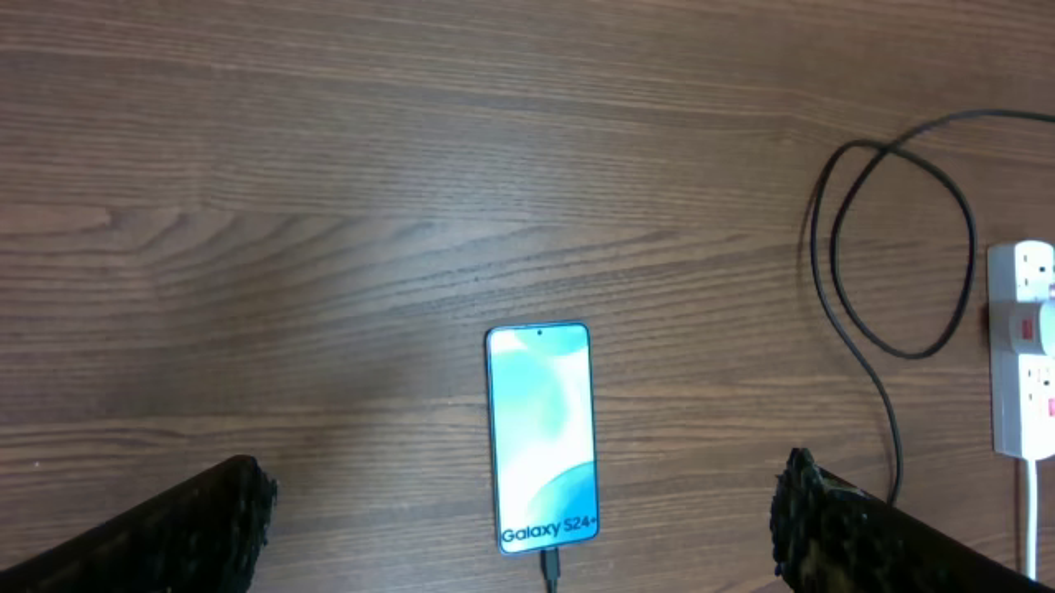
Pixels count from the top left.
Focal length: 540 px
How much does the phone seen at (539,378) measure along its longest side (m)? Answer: 0.157 m
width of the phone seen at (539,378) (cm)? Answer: 7.4 cm
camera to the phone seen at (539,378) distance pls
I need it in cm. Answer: 37.5 cm
